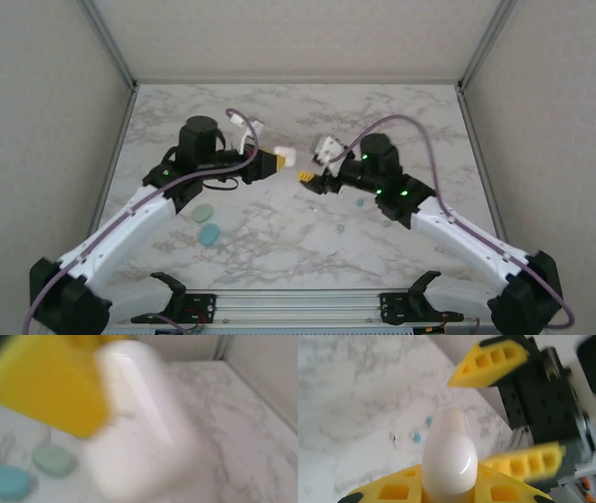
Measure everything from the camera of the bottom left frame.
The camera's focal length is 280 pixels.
Q: how long is the green case at pixel (51, 460)
a. 4.1 centimeters
b. 6.4 centimeters
A: b
Q: With the gripper opened to 9.3 centimeters, will the green case at pixel (51, 460) fit between the fingers?
a. Yes
b. No
A: a
Q: Report the depth value at the green case at pixel (51, 460).
a. 40.1 centimeters
b. 63.2 centimeters
c. 25.4 centimeters
A: a
